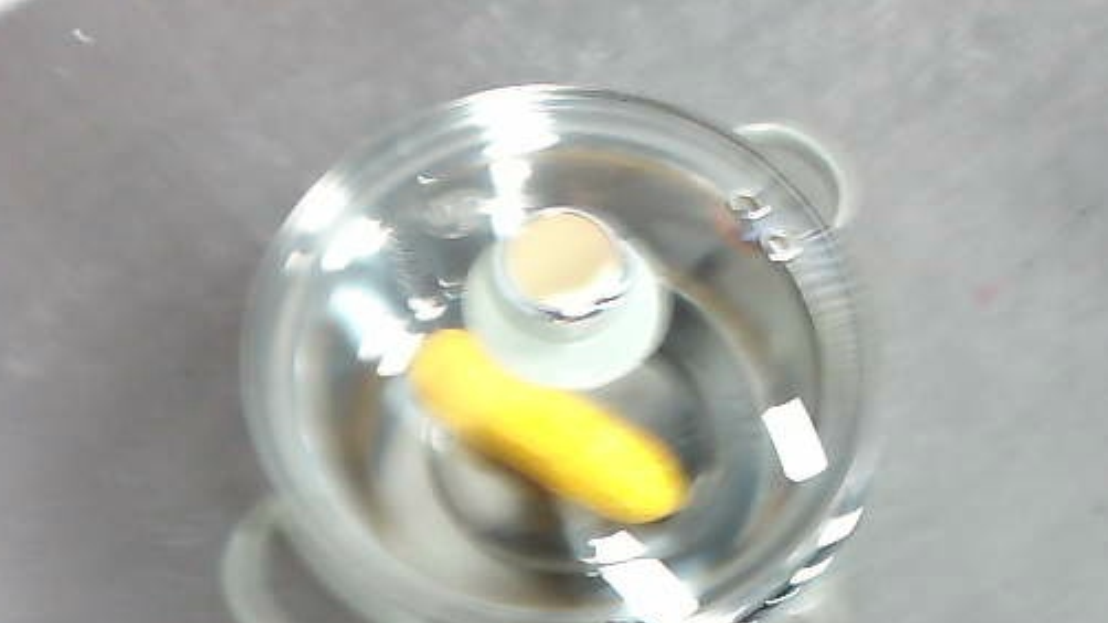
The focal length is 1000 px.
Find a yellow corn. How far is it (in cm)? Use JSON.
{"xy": [548, 427], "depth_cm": 43.7}
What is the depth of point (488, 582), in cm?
44.4
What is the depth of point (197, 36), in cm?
62.5
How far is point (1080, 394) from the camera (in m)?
0.546
